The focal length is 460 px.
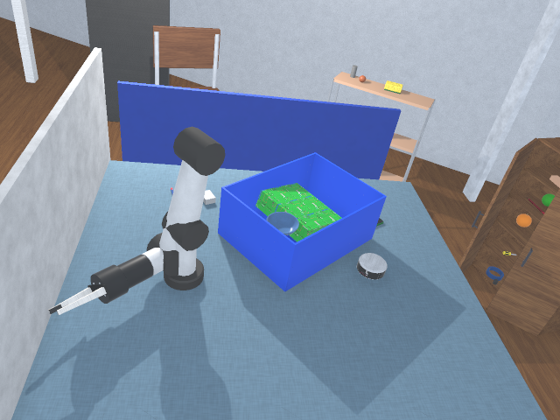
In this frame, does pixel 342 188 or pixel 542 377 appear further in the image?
pixel 542 377

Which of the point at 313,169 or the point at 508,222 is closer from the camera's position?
the point at 313,169

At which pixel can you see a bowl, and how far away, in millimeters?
[283,222], 1316 millimeters

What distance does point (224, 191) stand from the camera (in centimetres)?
131.6

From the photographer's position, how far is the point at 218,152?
102.9 centimetres

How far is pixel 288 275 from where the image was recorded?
1227mm

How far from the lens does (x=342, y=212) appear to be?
5.116 feet

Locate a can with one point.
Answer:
(372, 266)

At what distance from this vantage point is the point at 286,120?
1.973 m

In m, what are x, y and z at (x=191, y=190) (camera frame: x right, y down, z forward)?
(-0.204, -0.045, 1.063)

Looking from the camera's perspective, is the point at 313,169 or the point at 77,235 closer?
the point at 77,235

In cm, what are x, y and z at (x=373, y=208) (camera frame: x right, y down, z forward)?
(27.9, -0.4, 138.8)

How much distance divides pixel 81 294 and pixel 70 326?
8.1cm

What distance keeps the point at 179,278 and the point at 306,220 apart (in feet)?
1.276

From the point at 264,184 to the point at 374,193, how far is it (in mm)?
341

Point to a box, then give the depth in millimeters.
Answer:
(298, 207), 1369 millimeters

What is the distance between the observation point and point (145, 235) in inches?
53.66

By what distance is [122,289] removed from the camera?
3.518 ft

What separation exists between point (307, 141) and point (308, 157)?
20.36 inches

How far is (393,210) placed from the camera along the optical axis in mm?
1661
